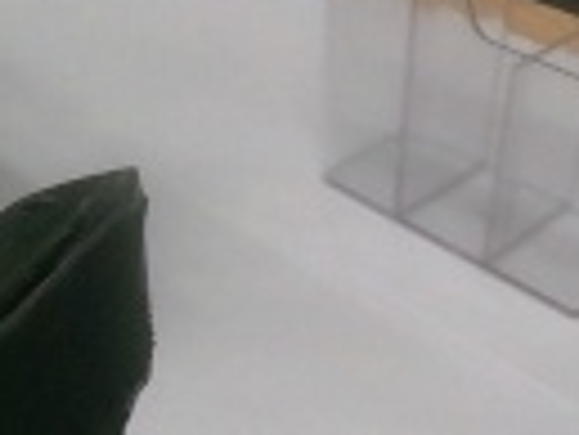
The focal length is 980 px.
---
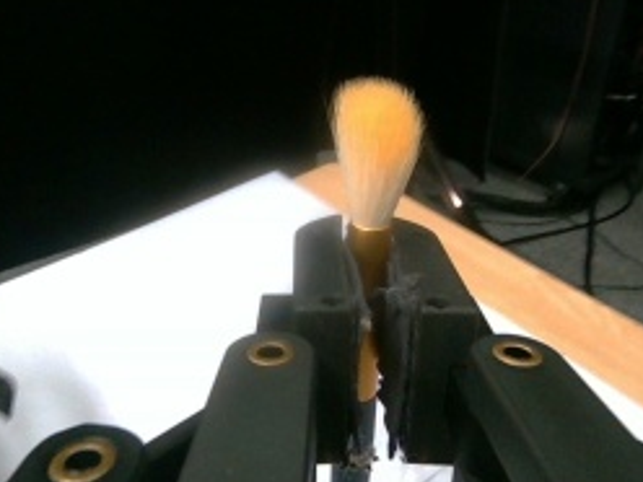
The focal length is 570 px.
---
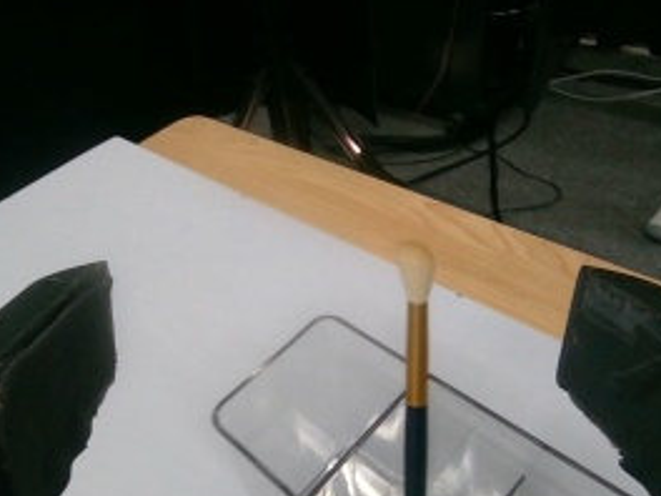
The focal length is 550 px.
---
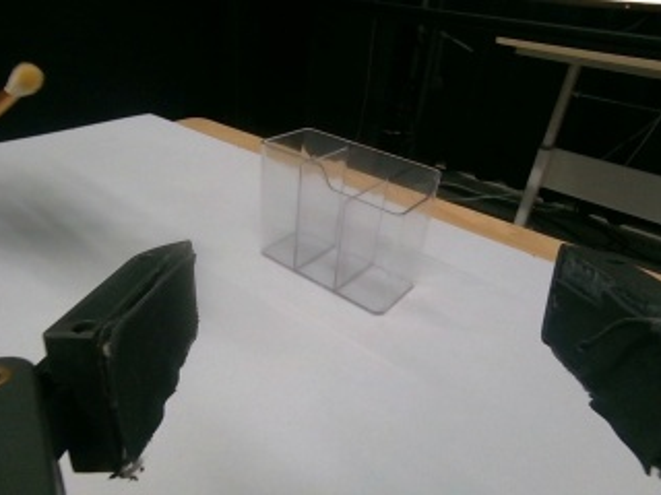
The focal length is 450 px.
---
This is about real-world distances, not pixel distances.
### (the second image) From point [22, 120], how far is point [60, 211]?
22.7 cm.

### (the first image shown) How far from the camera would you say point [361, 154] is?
36.8 cm.

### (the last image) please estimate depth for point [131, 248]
37.9 cm.

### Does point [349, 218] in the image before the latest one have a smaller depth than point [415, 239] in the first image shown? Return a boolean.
False

